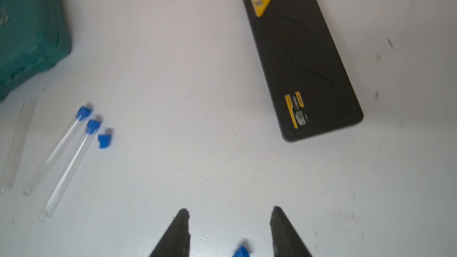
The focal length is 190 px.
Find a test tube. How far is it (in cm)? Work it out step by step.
Location: (39, 175)
Endpoints: (25, 195), (87, 108)
Apparent size = √((87 − 25)² + (195 − 108)²) = 107 px
Physical size ≈ 17.0 cm
Depth = focal length × physical size / apparent size = 190 × 17.0 / 107 = 30.2 cm
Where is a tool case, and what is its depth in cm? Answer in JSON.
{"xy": [7, 42], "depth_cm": 33.3}
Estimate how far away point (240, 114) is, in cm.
27.4
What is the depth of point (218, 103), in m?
0.285
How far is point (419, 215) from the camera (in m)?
0.209
